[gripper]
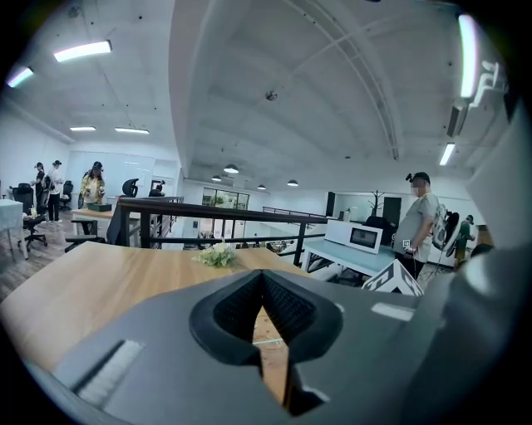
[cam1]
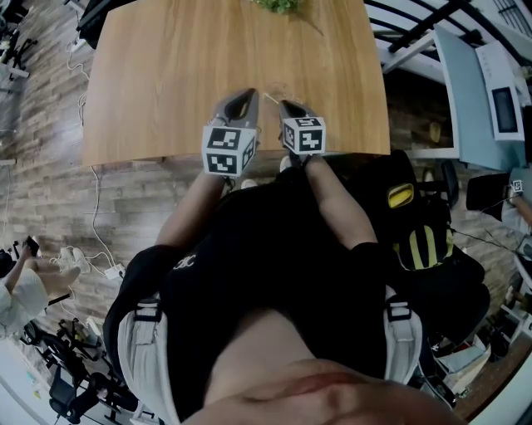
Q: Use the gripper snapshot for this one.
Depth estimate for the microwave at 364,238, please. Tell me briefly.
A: Somewhere near 1.07 m.
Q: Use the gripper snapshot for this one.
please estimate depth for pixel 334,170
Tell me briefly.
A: Estimated at 5.63 m.
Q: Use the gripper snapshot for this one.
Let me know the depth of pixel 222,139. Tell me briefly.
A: Approximately 4.69 m.
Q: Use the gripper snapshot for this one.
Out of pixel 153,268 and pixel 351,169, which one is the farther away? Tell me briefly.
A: Pixel 351,169 is farther.
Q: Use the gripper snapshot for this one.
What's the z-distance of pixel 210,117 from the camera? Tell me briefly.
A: 3.27 m or so.
